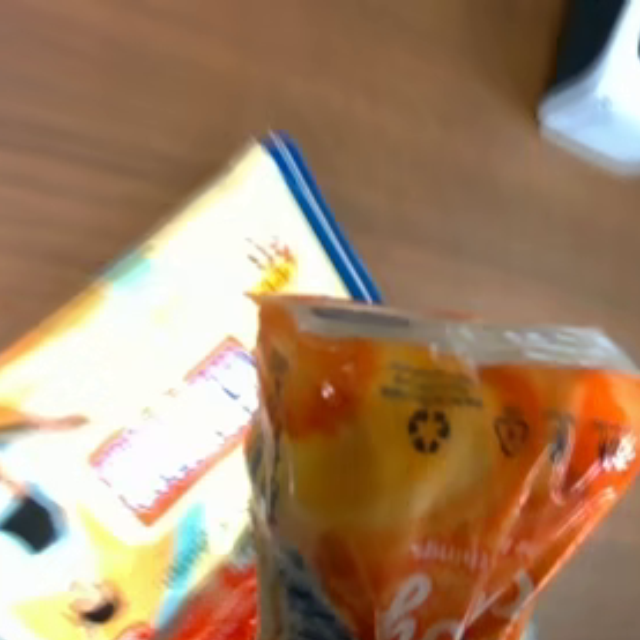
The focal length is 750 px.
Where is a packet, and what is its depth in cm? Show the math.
Location: (51, 511)
Edge pixels: (41, 327), (221, 561)
Size in pixels = √((221 − 41)² + (561 − 327)²) = 295 px
Actual size ≈ 11.6 cm
Depth = focal length × actual size / size in pixels = 750 × 11.6 / 295 = 29.5 cm
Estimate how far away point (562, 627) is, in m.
0.49
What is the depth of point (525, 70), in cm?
40.3
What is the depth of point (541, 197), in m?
0.42
